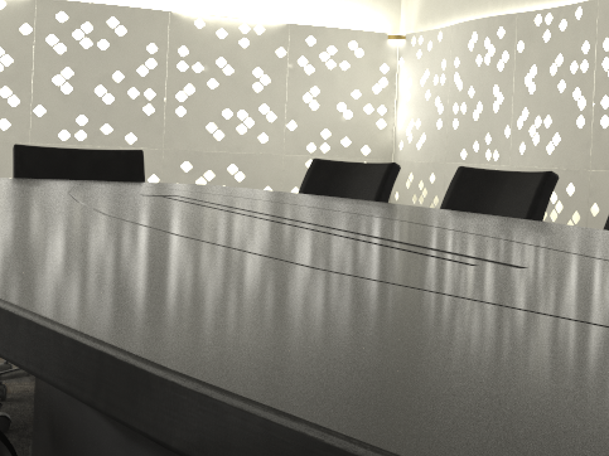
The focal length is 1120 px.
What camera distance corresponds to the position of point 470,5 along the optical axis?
515cm

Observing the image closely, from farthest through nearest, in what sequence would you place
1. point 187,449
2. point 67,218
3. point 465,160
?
point 465,160 > point 67,218 > point 187,449

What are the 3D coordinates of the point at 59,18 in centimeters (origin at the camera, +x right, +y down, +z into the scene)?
(-112, -98, 530)

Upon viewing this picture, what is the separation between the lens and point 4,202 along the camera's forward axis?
211cm

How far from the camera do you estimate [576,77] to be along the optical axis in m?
4.20

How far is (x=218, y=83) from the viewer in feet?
17.8

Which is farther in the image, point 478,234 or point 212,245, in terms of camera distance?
point 478,234

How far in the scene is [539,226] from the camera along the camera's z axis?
6.69 ft

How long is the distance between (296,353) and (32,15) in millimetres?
4747

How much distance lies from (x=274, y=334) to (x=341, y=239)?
83 cm

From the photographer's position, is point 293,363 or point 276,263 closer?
point 293,363

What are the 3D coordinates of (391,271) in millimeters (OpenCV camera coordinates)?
(88, 44, 1126)

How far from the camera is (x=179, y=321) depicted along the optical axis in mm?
754

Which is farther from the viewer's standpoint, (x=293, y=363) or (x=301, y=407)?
(x=293, y=363)

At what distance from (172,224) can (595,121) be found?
275 centimetres

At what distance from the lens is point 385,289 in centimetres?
97

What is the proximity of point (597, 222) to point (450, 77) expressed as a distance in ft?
4.50

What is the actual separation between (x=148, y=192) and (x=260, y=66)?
2769mm

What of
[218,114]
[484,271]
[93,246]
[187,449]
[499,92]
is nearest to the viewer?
[187,449]

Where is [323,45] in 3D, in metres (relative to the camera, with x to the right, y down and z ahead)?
(0.09, -0.91, 5.59)

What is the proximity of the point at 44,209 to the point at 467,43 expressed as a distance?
3.39m

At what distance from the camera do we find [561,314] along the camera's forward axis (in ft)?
2.78

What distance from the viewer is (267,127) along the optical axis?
218 inches
